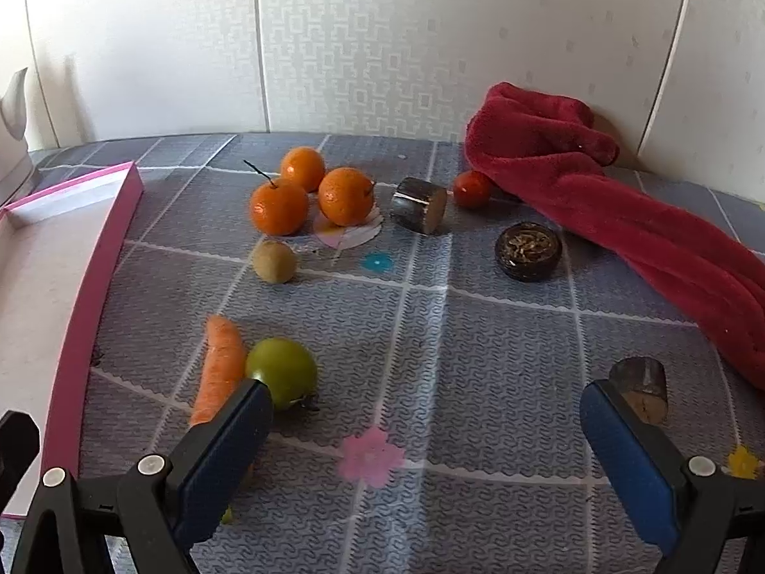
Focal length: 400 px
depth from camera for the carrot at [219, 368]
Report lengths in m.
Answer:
~0.160 m
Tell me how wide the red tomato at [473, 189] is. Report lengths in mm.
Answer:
~30 mm
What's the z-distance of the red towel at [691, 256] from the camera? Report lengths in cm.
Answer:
~21.5 cm
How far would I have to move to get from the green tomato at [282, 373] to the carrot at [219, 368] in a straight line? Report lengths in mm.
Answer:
~33 mm
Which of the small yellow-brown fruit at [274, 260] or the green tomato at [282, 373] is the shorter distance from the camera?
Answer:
the green tomato
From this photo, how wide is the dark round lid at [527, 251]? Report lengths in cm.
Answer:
~4.1 cm
